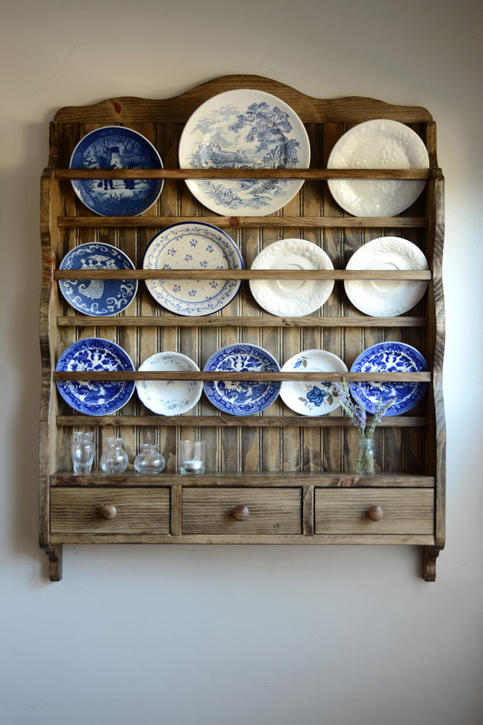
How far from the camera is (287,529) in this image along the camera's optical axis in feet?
4.71

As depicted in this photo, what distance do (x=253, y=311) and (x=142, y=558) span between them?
2.66ft

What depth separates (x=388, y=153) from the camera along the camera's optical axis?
1.54 metres

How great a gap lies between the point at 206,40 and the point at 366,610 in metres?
1.78

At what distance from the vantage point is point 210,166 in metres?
1.55

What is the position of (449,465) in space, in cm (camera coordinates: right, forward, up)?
(63, 159, -31)

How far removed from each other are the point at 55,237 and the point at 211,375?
608 millimetres

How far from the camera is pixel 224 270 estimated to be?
1479 millimetres

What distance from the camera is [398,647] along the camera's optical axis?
157cm

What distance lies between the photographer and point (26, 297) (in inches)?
63.0

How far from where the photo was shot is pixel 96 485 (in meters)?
1.45

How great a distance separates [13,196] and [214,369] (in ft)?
2.65

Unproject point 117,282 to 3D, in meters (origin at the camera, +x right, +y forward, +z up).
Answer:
(-0.37, 1.57, 0.24)

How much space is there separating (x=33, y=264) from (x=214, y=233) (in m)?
0.56

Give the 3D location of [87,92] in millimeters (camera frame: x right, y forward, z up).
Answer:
(-466, 1599, 816)

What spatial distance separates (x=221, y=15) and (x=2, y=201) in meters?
0.87

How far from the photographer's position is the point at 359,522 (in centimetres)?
143

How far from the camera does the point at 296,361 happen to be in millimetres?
1562
